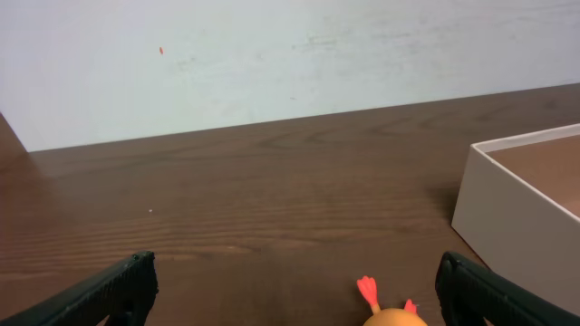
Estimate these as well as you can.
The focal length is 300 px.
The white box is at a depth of 21.0 cm.
